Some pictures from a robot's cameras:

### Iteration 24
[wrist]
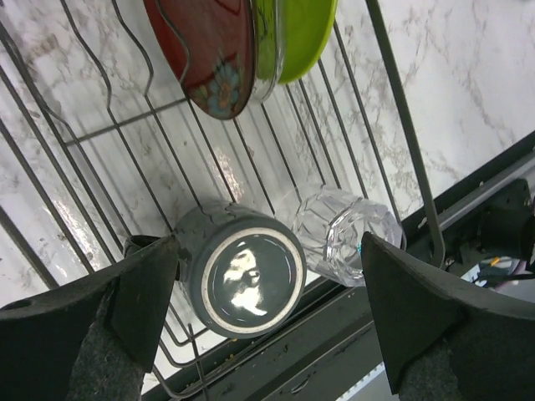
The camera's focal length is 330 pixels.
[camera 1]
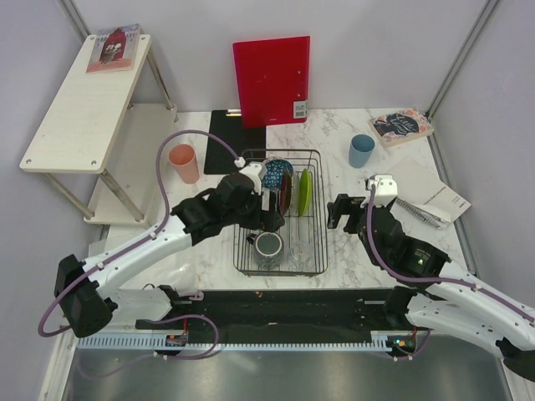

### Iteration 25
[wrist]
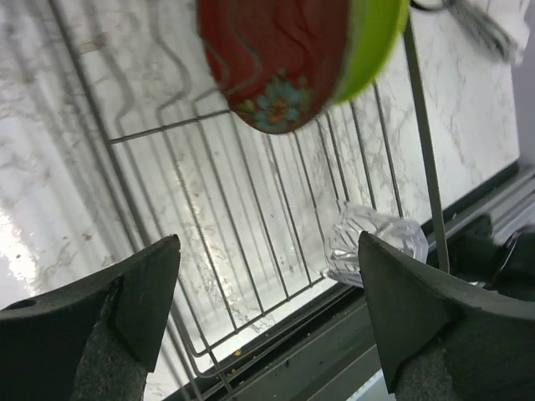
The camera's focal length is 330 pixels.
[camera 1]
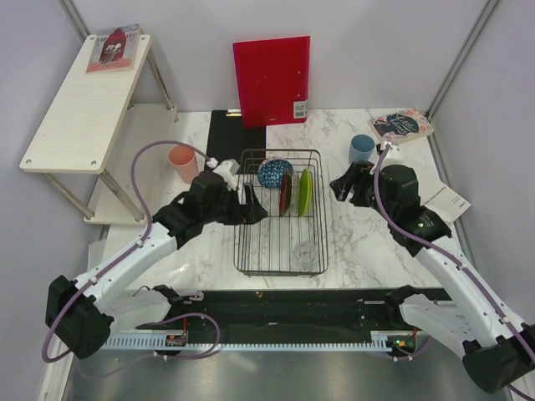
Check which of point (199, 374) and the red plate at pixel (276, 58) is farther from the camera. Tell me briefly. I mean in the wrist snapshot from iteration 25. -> It's point (199, 374).
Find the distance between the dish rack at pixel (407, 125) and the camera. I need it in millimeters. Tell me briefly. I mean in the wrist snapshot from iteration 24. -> The depth is 248 millimetres.

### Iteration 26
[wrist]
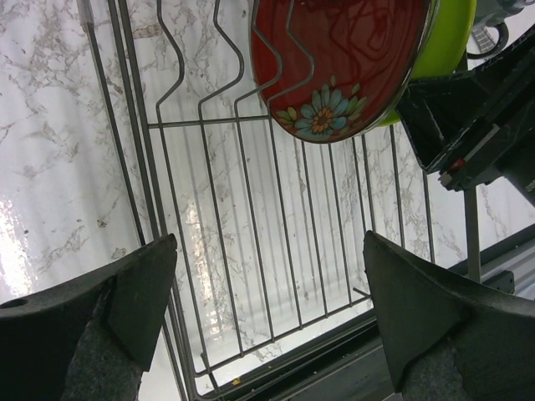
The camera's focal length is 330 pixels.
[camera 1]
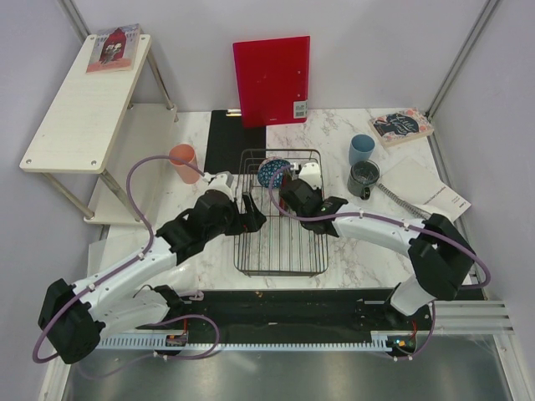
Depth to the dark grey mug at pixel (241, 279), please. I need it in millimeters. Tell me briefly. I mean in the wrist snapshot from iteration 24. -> Looks like 209 millimetres.
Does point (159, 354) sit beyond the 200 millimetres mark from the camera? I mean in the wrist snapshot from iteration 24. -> Yes
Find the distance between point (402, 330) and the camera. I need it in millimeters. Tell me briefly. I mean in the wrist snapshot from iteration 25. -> The camera is 100 millimetres from point (402, 330).
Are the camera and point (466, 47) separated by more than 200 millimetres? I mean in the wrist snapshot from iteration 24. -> Yes
